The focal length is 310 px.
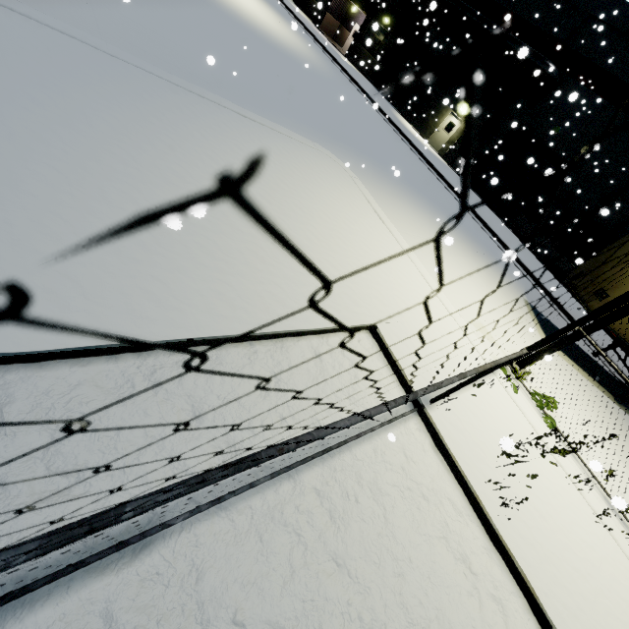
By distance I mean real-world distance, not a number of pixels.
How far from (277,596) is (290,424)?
3.77 ft

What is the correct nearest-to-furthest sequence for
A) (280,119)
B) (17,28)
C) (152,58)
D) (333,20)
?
(17,28) → (152,58) → (280,119) → (333,20)

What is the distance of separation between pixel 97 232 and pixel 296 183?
3769 mm

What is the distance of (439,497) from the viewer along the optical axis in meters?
3.30

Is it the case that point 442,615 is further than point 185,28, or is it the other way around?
point 185,28

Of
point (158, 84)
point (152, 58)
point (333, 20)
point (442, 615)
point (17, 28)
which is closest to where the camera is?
point (442, 615)

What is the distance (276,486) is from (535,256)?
23501 mm

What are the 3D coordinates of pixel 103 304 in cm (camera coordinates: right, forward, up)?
(-158, 236, 8)

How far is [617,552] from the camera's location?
4.32 meters

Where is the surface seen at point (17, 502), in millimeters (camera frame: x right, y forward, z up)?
(-1544, 1634, -978)

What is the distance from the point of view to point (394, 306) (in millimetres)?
4969

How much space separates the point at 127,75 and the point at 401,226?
6.61m

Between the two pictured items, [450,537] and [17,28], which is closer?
[450,537]

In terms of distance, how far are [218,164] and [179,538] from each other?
4449mm

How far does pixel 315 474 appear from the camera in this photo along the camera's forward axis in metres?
2.67

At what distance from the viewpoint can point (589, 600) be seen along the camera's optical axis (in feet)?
11.2

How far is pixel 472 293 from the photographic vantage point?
8.61 m

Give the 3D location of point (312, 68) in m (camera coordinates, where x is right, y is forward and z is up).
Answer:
(-0.13, 16.30, 12.76)

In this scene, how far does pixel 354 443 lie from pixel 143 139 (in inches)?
171

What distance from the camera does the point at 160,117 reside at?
14.6 feet

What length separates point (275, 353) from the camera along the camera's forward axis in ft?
10.6

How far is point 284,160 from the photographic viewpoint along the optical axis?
19.8ft
